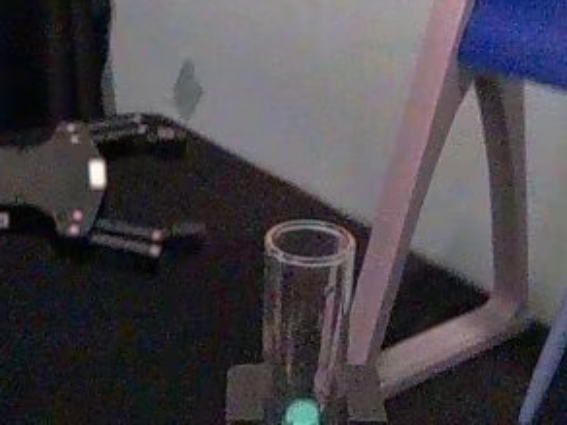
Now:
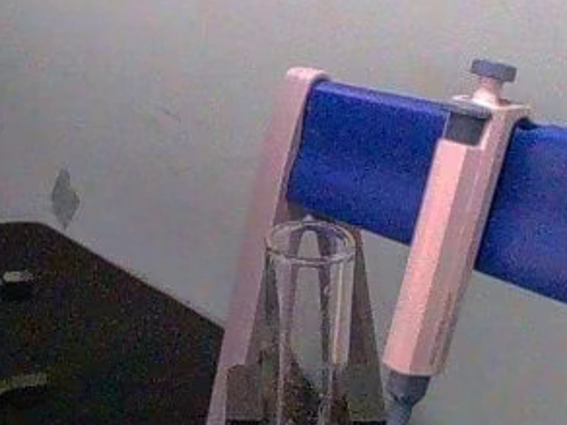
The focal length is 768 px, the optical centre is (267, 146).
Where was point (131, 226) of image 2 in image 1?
[256, 116]
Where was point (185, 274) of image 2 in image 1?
[311, 164]
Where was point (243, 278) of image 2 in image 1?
[405, 141]
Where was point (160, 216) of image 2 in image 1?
[288, 105]
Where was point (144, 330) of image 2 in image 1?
[272, 214]
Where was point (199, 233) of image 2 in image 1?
[329, 122]
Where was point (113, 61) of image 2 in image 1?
out of view
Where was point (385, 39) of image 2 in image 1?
out of view
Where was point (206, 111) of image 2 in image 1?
out of view
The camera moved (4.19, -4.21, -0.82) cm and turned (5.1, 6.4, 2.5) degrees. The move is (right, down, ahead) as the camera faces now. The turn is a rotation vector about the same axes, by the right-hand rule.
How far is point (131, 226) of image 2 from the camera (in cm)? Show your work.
Match in image 1: (256, 116)
Lens distortion: small
Corrected for the turn = (256, 116) rotated by (-5.1, -6.4, -2.5) degrees = (170, 187)
Parallax in x = 170 - 131 = 39 px
Pixels from centre = 170 - 267 = -97 px
Depth = (focal length × move right - pixels from centre × move ahead) / parallax = (768 × 4.19 - (-97) × (-0.82)) / 39 = (3217.92 - 79.54) / 39 = 3138.38 / 39 = 80.5 cm
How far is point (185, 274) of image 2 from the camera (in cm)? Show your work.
Match in image 1: (311, 164)
Lens distortion: small
Corrected for the turn = (311, 164) rotated by (-5.1, -6.4, -2.5) degrees = (227, 233)
Parallax in x = 227 - 185 = 42 px
Pixels from centre = 227 - 267 = -40 px
Depth = (focal length × move right - pixels from centre × move ahead) / parallax = (768 × 4.19 - (-40) × (-0.82)) / 42 = (3217.92 - 32.8) / 42 = 3185.12 / 42 = 75.8 cm
